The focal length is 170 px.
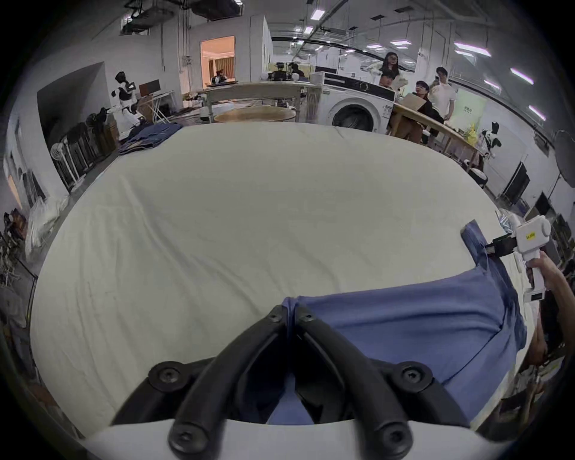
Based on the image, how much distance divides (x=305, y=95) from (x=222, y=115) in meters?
0.78

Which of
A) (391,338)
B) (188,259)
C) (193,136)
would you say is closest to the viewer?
(391,338)

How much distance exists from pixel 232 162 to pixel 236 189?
4.72 inches

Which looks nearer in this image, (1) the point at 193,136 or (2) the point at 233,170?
(2) the point at 233,170

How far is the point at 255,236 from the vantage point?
0.24 metres

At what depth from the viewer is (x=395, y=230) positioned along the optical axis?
0.27 meters

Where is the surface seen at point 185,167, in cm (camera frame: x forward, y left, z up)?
(36.6, 25.9, 16.0)

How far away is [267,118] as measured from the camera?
1.18 m

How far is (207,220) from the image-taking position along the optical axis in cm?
25.7

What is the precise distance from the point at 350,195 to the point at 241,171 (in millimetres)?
239

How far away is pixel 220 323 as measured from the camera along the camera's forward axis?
6.45 inches

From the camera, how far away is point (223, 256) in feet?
0.72

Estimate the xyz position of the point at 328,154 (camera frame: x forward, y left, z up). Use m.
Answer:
(0.450, -0.118, 0.218)

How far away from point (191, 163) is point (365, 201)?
43.0cm

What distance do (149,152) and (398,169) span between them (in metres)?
0.86

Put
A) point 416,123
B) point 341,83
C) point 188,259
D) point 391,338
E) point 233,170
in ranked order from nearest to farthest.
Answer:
point 391,338
point 188,259
point 233,170
point 341,83
point 416,123

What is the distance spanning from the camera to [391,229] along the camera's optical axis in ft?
0.89

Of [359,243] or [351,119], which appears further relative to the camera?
[351,119]

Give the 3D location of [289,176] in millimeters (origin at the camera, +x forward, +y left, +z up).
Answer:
(353, -4, 115)

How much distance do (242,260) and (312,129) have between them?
0.63 meters

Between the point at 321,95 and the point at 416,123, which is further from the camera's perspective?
the point at 416,123

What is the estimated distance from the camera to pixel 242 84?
0.87m

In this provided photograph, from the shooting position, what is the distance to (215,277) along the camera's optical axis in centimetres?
19.9
